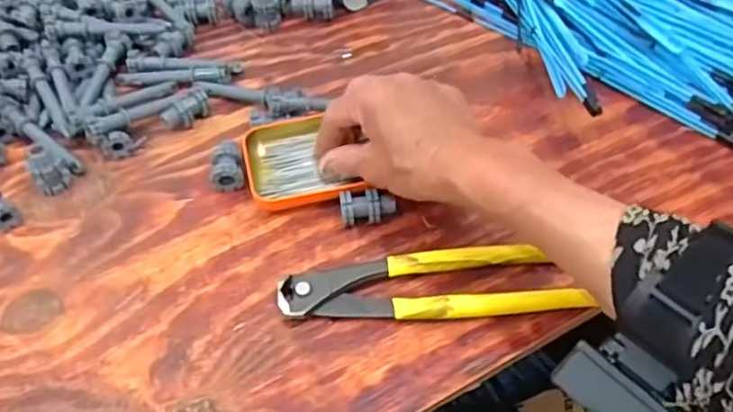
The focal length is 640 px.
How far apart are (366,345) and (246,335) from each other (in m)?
0.075

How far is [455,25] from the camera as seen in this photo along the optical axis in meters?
0.606

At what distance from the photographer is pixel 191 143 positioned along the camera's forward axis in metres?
0.518

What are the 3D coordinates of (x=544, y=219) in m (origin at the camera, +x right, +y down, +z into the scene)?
(0.093, 0.007, 0.333)

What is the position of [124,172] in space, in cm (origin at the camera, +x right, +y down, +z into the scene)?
(-18.7, -2.6, 49.4)

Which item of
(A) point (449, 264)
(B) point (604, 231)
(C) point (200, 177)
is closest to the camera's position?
(B) point (604, 231)

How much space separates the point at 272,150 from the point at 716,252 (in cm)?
32.0

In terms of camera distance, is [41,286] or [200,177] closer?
[41,286]

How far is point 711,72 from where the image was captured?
0.530 meters

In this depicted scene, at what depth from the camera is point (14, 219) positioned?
1.493ft

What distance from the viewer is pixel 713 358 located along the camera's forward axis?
0.273 metres

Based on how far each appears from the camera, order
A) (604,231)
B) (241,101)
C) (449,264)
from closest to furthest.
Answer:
(604,231) → (449,264) → (241,101)

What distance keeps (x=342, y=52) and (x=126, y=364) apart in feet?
1.070

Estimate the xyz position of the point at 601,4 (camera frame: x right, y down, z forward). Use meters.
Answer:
(0.210, -0.180, 0.571)

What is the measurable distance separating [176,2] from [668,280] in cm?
50.3

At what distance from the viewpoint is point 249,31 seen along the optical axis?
610mm

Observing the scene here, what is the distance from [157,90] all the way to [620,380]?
1.384ft

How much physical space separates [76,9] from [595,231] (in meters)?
0.495

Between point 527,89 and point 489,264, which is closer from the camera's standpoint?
point 489,264

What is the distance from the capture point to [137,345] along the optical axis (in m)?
0.396

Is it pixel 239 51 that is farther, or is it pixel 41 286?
pixel 239 51

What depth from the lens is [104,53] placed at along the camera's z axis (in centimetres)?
55.2

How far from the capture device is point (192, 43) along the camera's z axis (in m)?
0.587
